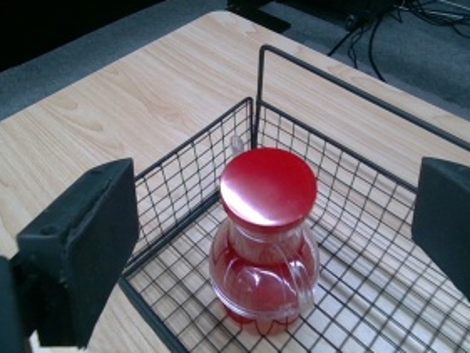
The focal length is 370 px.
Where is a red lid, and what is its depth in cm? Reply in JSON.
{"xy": [268, 183], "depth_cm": 15.9}
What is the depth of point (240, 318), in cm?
22.9
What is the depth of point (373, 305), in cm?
23.7
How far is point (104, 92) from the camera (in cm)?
39.4
